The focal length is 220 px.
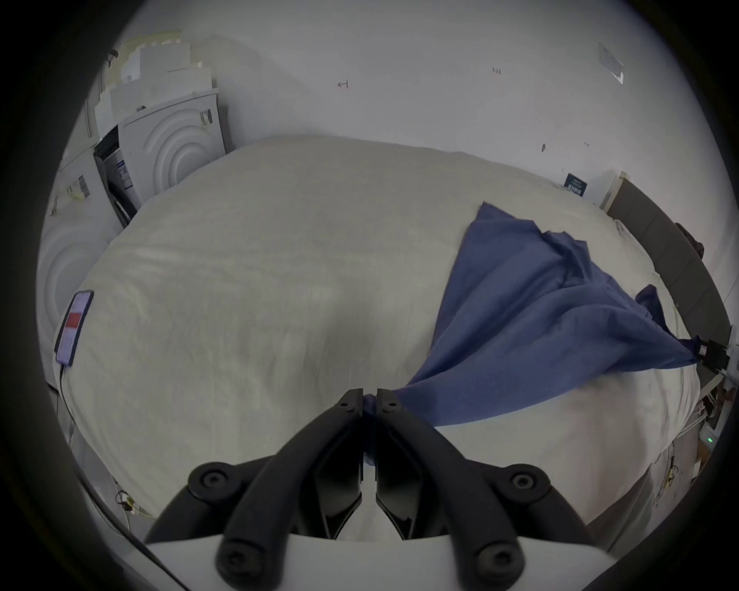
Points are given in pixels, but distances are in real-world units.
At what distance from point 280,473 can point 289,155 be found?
29.57 inches

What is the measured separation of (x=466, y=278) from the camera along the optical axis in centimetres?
25.9

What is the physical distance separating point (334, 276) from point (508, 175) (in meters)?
0.83

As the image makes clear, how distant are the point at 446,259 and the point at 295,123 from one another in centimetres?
104.2

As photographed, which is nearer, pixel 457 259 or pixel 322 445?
pixel 322 445

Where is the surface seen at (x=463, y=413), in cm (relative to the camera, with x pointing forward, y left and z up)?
(16.1, -8.1, -10.2)

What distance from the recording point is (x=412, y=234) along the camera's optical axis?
1.031 ft

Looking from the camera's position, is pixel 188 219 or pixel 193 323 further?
pixel 188 219

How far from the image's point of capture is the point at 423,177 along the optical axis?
47.7 cm

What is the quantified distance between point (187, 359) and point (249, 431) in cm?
10.6

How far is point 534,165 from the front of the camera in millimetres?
767

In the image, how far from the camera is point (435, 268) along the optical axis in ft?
0.90

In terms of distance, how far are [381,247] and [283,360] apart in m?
0.19

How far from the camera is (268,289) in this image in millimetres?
233

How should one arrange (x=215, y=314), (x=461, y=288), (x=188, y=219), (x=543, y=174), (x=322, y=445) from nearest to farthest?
(x=322, y=445) → (x=215, y=314) → (x=461, y=288) → (x=188, y=219) → (x=543, y=174)

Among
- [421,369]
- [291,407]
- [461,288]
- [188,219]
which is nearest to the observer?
[291,407]

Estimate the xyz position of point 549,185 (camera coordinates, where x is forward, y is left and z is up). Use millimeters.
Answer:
(717, -850, 529)

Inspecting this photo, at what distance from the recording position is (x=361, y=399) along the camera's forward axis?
0.10 meters

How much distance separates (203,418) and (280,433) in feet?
0.26

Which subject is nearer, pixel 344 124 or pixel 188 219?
pixel 188 219

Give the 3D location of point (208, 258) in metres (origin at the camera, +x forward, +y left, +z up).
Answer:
(0.259, 0.236, 0.056)

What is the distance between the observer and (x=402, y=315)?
22.6cm

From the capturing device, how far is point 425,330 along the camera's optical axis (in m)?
0.22
